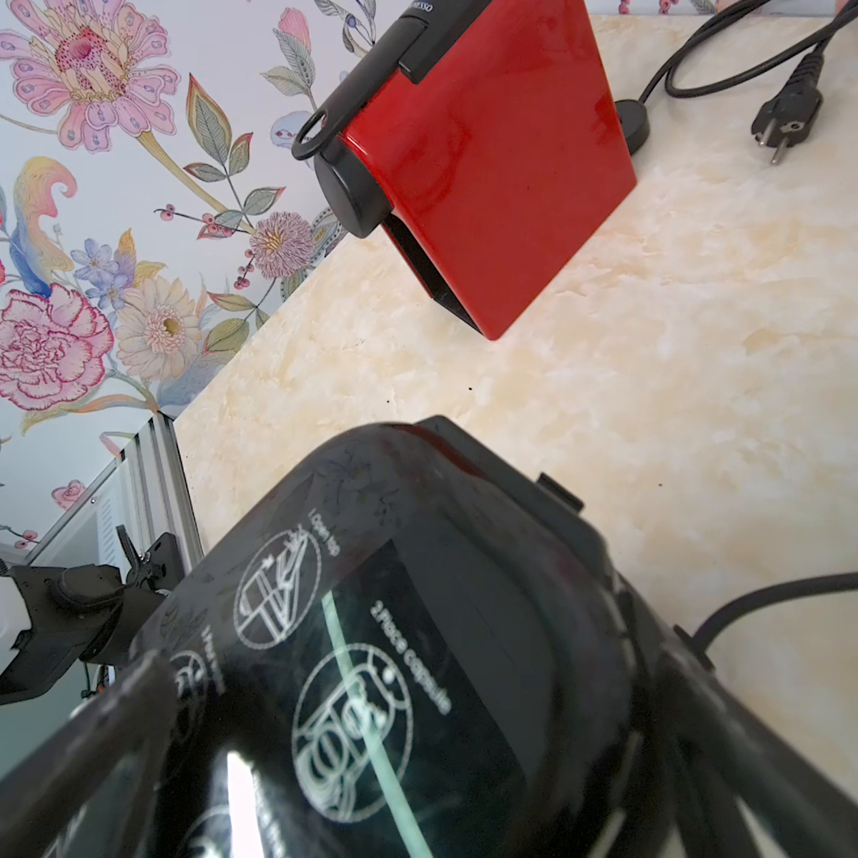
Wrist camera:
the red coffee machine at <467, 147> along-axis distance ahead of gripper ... 0.308 m
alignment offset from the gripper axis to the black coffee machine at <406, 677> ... Left by 0.001 m, up by 0.017 m
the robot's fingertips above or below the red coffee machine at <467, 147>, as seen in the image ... Below
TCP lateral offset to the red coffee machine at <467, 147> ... Right by 0.036 m
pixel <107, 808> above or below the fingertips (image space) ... Below
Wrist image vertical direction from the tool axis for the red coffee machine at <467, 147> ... Up
